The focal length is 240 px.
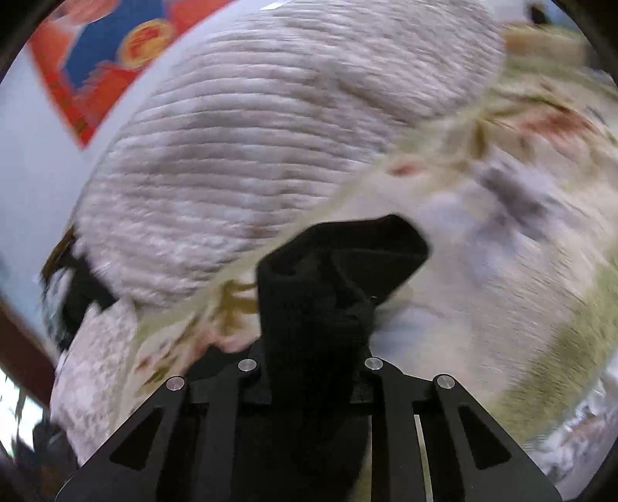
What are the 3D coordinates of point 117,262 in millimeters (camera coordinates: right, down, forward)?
(-535, 9, 516)

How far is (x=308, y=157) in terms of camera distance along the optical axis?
45.1 cm

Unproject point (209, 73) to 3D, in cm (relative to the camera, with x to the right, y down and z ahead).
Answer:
(-19.3, -36.8, 33.3)

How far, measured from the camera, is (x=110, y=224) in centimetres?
48.4

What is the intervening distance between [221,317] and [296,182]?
0.981 feet

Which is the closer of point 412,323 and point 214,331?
point 412,323

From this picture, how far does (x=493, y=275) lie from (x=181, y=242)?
0.579 m

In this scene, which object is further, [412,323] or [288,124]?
[288,124]

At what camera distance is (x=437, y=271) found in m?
0.199

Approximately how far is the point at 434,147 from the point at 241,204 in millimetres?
388

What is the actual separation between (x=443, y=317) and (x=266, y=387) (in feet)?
0.517

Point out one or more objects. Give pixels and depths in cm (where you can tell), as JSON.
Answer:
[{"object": "black pants", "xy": [328, 278]}, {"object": "blanket", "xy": [482, 270], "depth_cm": 16.2}]

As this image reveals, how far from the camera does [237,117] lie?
0.370 meters

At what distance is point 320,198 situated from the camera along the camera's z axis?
1.582 ft

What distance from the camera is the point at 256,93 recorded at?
34.8 centimetres

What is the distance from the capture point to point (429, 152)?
33.2 cm

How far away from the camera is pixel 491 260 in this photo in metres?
0.159

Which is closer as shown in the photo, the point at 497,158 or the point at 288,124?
the point at 497,158
